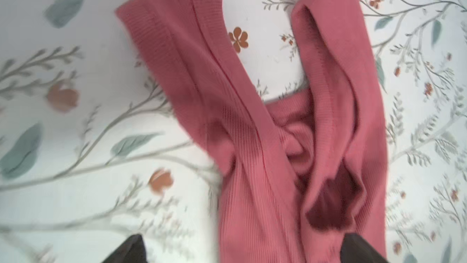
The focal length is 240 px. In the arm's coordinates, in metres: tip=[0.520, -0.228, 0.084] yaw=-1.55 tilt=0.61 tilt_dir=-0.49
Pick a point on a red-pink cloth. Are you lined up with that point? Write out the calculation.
Red-pink cloth: at (298, 151)
Going straight down, the gripper lands at: (210, 197)
Error right in the picture ≈ 0.066 m
Error up in the picture ≈ 0.028 m
Picture right, in the arm's axes = (cos(yaw), sin(yaw)) = (cos(-1.55), sin(-1.55)) = (0.021, -1.000)
Picture up, in the arm's axes = (-sin(yaw), cos(yaw)) = (1.000, 0.021)
Move = error right · picture right + error up · picture up = 0.066 · (0.021, -1.000) + 0.028 · (1.000, 0.021) = (0.029, -0.065) m
Target = tip + move = (0.520, -0.228) + (0.029, -0.065) = (0.549, -0.293) m
Distance to move = √(0.029² + (-0.065)²) = 0.071 m
Lined up (within 0.02 m)? 0.071 ≥ 0.02, so no
